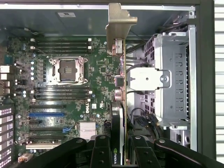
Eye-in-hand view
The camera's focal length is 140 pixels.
In the actual world, the point at (x=140, y=110) is how far from the open CPU socket at (x=67, y=69)? I need it in centimeters. Round it.
22
In the actual world, the motherboard at (x=69, y=87) is how far from the perforated drive cage at (x=171, y=77)? I need it in centimeters. Round it.
25
In the actual world, the point at (x=209, y=52) is how far from the point at (x=24, y=78)? I need it in centimeters. Round it.
42
In the actual world, the point at (x=76, y=92) is how far from the point at (x=48, y=74)? I need it in centimeters. Round it.
9
In the actual world, the point at (x=179, y=109) is how far from the point at (x=33, y=118)? I need it in centimeters. Round it.
36
Depth estimate for the open CPU socket at (x=67, y=69), please. I need it in centimeters. Round it.
36
